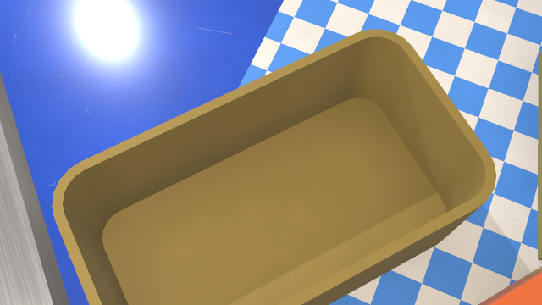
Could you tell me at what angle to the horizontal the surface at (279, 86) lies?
90 degrees
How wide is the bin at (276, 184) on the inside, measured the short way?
0.104 meters
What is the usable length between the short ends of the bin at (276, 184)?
0.196 meters
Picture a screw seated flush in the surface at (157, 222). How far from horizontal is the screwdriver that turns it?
90 degrees
